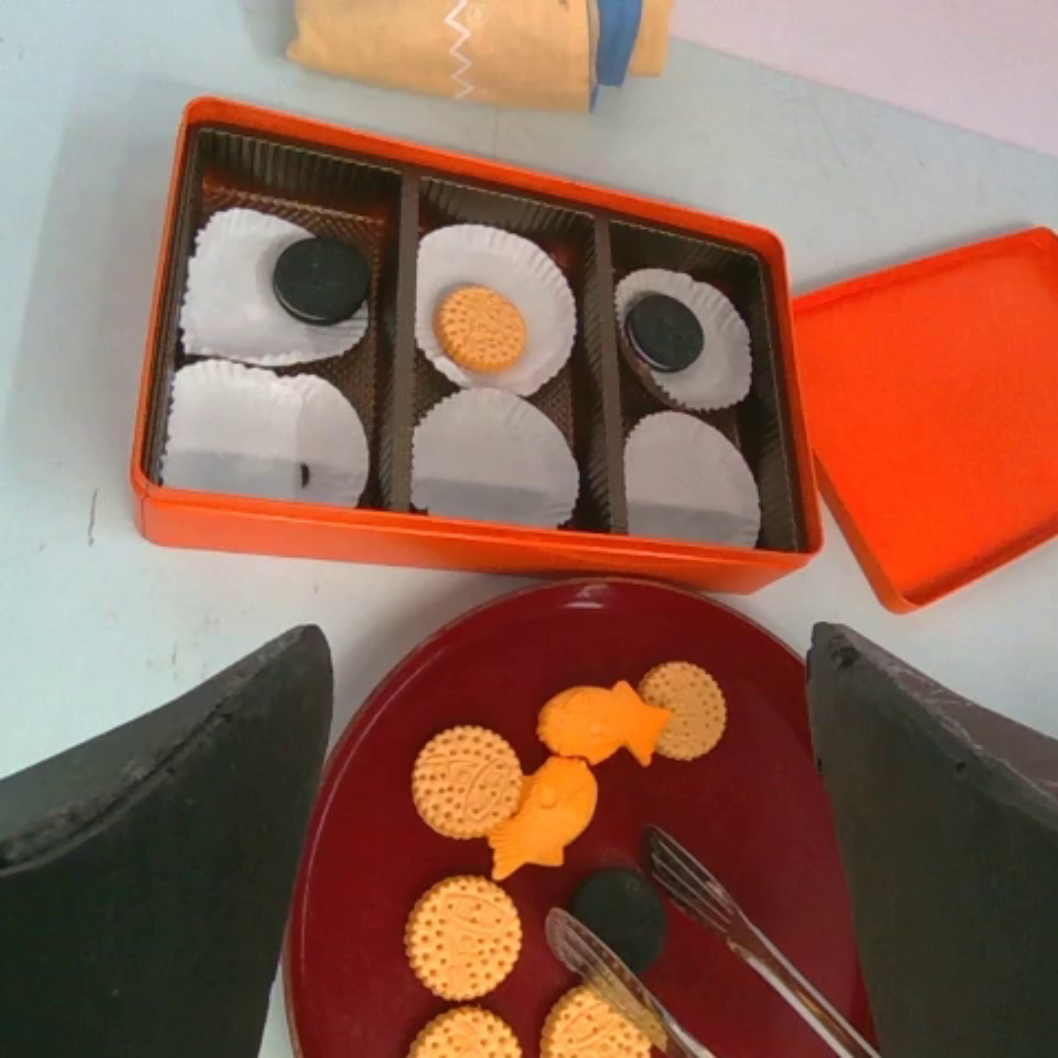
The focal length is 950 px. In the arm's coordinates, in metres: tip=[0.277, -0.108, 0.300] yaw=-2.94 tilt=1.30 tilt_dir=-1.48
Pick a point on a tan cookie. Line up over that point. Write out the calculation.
Tan cookie: pixel (466, 920)
Where the gripper would land: (320, 821)
Gap right in the image ≈ 0.062 m
Gap up in the image ≈ -0.039 m
Image right, in the arm's axes = (cos(yaw), sin(yaw)) = (cos(-2.94), sin(-2.94)) = (-0.980, -0.200)
Image up, in the arm's axes = (-sin(yaw), cos(yaw)) = (0.200, -0.980)
Move = gap right · image right + gap up · image up = 0.062 · (-0.980, -0.200) + (-0.039) · (0.200, -0.980) = (-0.069, 0.026) m
Goal = tip + move = (0.277, -0.108) + (-0.069, 0.026) = (0.208, -0.082) m
Distance to move = √((-0.069)² + 0.026²) = 0.074 m
Lined up before the move (within 0.02 m)? 0.074 ≥ 0.02, so no
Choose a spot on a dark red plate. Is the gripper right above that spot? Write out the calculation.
Dark red plate: pixel (569, 633)
Where the gripper would land: (320, 821)
Gap right in the image ≈ 0.111 m
Gap up in the image ≈ 0.092 m
Image right, in the arm's axes = (cos(yaw), sin(yaw)) = (cos(-2.94), sin(-2.94)) = (-0.980, -0.200)
Image up, in the arm's axes = (-sin(yaw), cos(yaw)) = (0.200, -0.980)
Move = gap right · image right + gap up · image up = 0.111 · (-0.980, -0.200) + 0.092 · (0.200, -0.980) = (-0.090, -0.112) m
Goal = tip + move = (0.277, -0.108) + (-0.090, -0.112) = (0.187, -0.220) m
Distance to move = √((-0.090)² + (-0.112)²) = 0.144 m
Lined up (within 0.02 m)? 0.144 ≥ 0.02, so no
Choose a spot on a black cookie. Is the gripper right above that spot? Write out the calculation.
Black cookie: pixel (322, 274)
Where the gripper would land: (320, 821)
Gap right in the image ≈ -0.027 m
Gap up in the image ≈ 0.258 m
Image right, in the arm's axes = (cos(yaw), sin(yaw)) = (cos(-2.94), sin(-2.94)) = (-0.980, -0.200)
Image up, in the arm's axes = (-sin(yaw), cos(yaw)) = (0.200, -0.980)
Move = gap right · image right + gap up · image up = -0.027 · (-0.980, -0.200) + 0.258 · (0.200, -0.980) = (0.078, -0.247) m
Goal = tip + move = (0.277, -0.108) + (0.078, -0.247) = (0.355, -0.355) m
Distance to move = √(0.078² + (-0.247)²) = 0.259 m
Lined up (within 0.02 m)? 0.259 ≥ 0.02, so no
